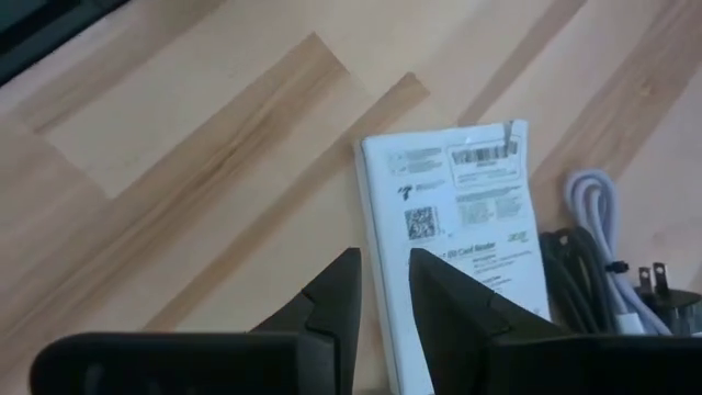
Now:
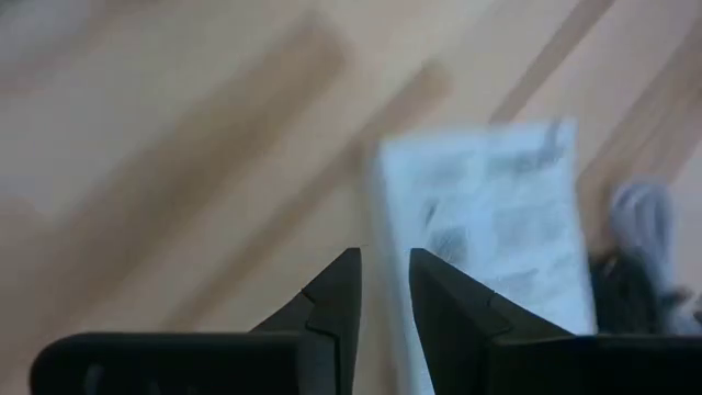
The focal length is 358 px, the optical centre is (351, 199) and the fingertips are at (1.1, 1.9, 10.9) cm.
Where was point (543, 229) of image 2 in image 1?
[499, 210]
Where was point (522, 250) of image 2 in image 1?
[483, 227]
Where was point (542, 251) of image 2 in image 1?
[498, 228]
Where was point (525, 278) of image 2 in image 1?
[485, 251]
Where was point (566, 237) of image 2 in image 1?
[520, 217]
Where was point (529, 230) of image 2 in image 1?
[487, 210]
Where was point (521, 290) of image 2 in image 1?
[480, 258]
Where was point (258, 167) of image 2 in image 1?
[265, 161]
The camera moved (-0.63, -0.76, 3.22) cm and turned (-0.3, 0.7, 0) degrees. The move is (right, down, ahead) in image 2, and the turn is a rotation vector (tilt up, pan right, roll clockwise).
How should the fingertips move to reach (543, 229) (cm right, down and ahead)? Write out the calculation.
Match in image 1: (499, 210)
Lens distortion: small
Corrected for the turn = (499, 210) rotated by (0.3, -0.7, 0) degrees = (494, 208)
Disparity in x = 494 - 543 = -49 px
Pixels from centre = 494 - 351 = 143 px
Depth = (focal length * move right - pixels from centre * move ahead) / disparity = (358 * (-0.63) - 143 * 3.22) / (-49) = (-225.54 - 460.46) / (-49) = -686 / (-49) = 14.0 cm
Right of the camera = (x - centre x) * depth / focal length = (543 - 351) * 14.0 / 358 = 7.5 cm
Down from the camera = (y - centre y) * depth / focal length = (229 - 199) * 14.0 / 358 = 1.2 cm
From the fingertips = (right, down, depth) - fingertips = (7.5, 1.2, 14.0) - (1.1, 1.9, 10.9) = (6.4, -0.7, 3.1) cm
Between the fingers? no
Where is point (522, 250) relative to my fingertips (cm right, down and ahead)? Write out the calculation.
Match in image 1: (483, 227)
Lens distortion: small
Corrected for the turn = (483, 227) rotated by (0.3, -0.7, 0) degrees = (478, 225)
Disparity in x = 478 - 522 = -44 px
Pixels from centre = 478 - 351 = 127 px
Depth = (focal length * move right - pixels from centre * move ahead) / disparity = (358 * (-0.63) - 127 * 3.22) / (-44) = (-225.54 - 408.94) / (-44) = -634.48 / (-44) = 14.4 cm
Right of the camera = (x - centre x) * depth / focal length = (522 - 351) * 14.4 / 358 = 6.9 cm
Down from the camera = (y - centre y) * depth / focal length = (250 - 199) * 14.4 / 358 = 2.1 cm
From the fingertips = (right, down, depth) - fingertips = (6.9, 2.1, 14.4) - (1.1, 1.9, 10.9) = (5.8, 0.2, 3.5) cm
Between the fingers? no
